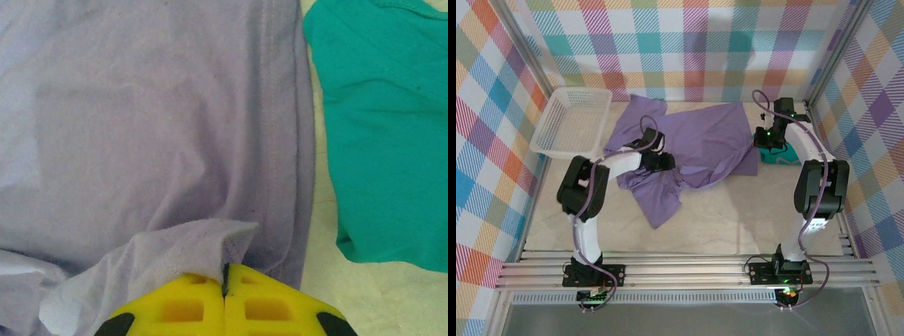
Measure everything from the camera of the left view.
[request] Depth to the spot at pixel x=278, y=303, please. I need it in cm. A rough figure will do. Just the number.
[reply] 7
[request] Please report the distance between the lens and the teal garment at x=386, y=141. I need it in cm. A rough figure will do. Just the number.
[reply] 14
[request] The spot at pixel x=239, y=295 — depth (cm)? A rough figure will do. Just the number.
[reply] 7
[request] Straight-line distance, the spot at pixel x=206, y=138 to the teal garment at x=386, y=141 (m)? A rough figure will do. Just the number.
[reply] 0.11
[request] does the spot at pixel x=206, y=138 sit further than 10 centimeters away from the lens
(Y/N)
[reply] Y
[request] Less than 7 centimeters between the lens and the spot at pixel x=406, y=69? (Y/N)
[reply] N
